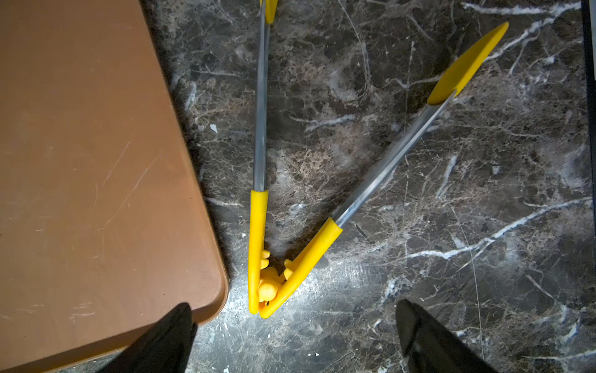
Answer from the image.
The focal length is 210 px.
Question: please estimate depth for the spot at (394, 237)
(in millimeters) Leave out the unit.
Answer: 210

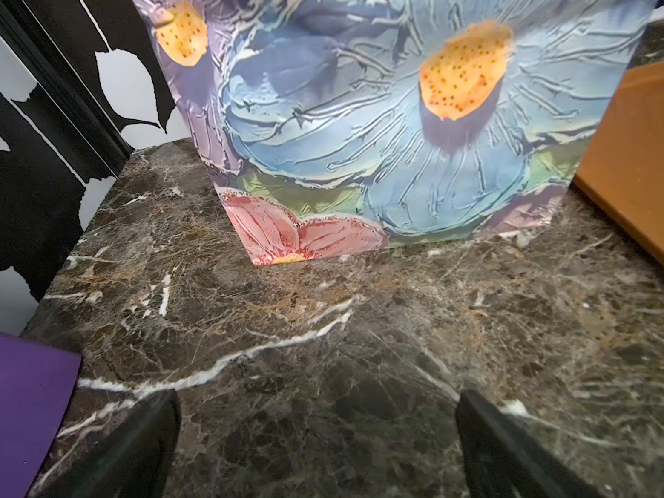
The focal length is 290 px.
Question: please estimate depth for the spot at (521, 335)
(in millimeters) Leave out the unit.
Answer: 166

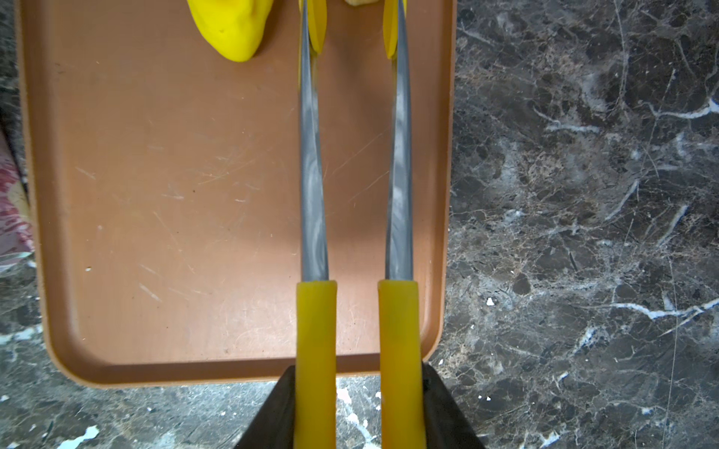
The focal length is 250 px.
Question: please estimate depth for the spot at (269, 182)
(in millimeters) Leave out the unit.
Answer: 179

